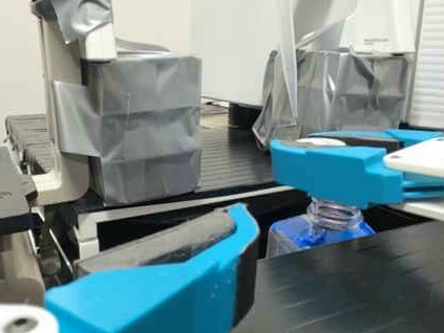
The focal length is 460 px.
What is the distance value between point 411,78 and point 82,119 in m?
0.33

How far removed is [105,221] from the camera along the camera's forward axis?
358 mm

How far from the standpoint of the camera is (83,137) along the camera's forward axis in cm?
33.2

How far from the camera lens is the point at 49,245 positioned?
41.1 cm

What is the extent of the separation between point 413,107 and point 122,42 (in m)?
0.30

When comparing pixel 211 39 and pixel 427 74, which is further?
pixel 211 39

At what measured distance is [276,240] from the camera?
0.38 metres

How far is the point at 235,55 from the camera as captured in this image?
646 mm

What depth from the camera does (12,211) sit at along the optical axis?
0.27 metres

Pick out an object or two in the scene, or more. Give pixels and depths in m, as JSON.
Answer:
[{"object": "threaded plastic bottle", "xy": [324, 227], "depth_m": 0.351}]

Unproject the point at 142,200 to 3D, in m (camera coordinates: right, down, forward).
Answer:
(-0.064, 0.027, 0.362)

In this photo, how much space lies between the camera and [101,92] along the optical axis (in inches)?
12.84

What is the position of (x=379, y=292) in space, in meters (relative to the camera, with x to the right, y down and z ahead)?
(0.082, 0.067, 0.251)

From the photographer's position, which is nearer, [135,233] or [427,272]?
[427,272]

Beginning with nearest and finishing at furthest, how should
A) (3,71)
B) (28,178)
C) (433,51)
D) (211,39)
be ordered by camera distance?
1. (28,178)
2. (433,51)
3. (211,39)
4. (3,71)

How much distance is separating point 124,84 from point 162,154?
0.06 metres

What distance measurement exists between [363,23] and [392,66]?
5.3cm

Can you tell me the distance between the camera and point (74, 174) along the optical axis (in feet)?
1.15
